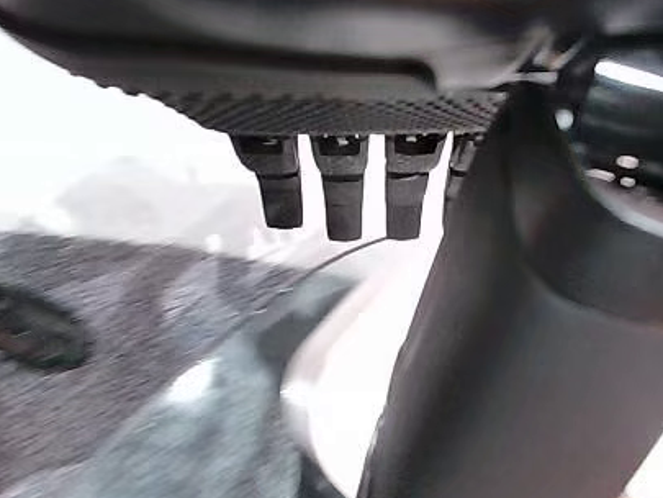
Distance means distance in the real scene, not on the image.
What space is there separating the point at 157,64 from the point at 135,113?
0.68m

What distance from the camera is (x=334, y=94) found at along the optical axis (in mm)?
68

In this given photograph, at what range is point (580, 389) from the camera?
0.07 m

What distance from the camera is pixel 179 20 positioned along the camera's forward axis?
5.7 centimetres

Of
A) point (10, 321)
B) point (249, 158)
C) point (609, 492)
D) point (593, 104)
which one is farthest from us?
point (10, 321)

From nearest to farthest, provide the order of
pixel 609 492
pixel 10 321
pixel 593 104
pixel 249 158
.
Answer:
1. pixel 593 104
2. pixel 609 492
3. pixel 249 158
4. pixel 10 321

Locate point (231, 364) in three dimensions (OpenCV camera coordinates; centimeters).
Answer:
(-12.3, 14.7, 64.0)

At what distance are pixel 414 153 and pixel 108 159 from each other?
0.62m

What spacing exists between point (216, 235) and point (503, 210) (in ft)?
2.17

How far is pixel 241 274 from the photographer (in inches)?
26.05

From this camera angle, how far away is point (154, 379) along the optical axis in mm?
615

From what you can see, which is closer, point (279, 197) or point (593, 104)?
point (593, 104)

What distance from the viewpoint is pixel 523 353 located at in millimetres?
65

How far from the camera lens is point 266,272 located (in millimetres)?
671

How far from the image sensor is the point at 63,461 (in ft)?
1.91

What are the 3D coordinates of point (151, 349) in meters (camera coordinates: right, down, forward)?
(-0.211, 0.122, 0.619)

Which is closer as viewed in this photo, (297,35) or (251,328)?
(297,35)

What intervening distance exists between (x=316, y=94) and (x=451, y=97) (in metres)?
0.02

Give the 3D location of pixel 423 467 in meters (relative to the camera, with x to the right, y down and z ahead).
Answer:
(0.017, 0.041, 0.090)

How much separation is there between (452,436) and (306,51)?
2.49 inches

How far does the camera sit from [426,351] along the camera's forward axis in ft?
0.26

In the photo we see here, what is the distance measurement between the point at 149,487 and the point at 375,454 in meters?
0.59

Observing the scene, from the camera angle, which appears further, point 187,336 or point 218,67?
point 187,336
